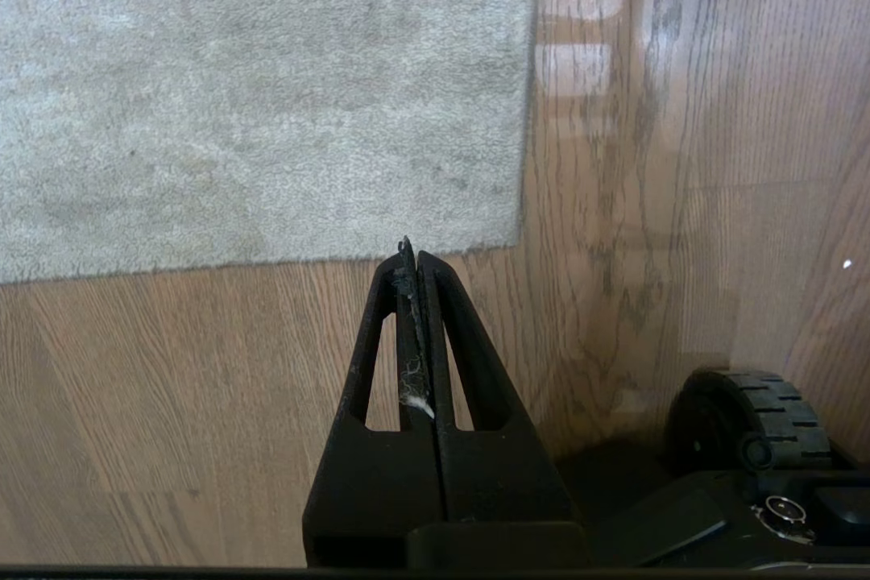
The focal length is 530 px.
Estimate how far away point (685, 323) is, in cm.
51.9
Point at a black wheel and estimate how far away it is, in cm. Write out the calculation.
Location: (742, 425)
Opposite edges: (667, 422), (817, 417)
Size in pixels = √((817 - 667)² + (422 - 417)²) = 150 px
Actual size ≈ 13.3 cm
Distance from the camera = focal length · actual size / size in pixels = 530 · 13.3 / 150 = 47.0 cm
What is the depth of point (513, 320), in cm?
52.2
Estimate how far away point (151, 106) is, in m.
0.439
